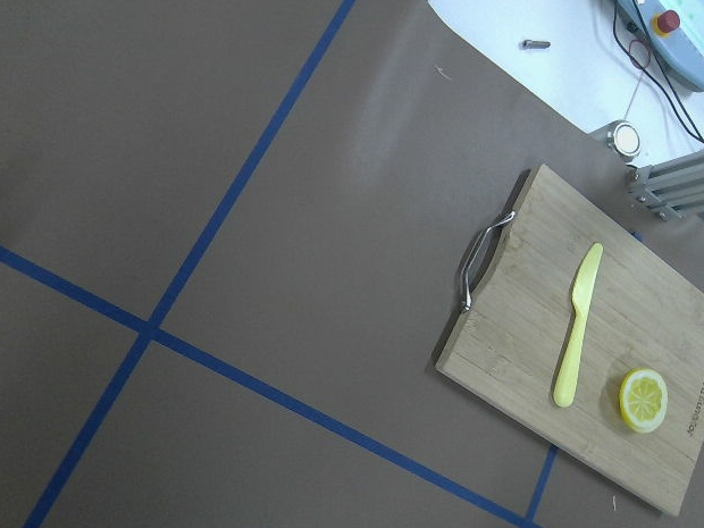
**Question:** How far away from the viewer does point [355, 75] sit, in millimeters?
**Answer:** 500 millimeters.

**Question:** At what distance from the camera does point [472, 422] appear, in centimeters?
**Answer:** The depth is 50.4 centimeters.

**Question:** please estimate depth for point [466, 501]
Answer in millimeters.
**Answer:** Point [466, 501] sits about 493 millimeters away.

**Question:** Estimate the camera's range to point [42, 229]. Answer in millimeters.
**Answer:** Approximately 398 millimeters.

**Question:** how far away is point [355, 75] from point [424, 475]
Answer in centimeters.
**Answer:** Best guess: 37.7 centimeters.

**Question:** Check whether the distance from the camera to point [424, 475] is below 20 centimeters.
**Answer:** no

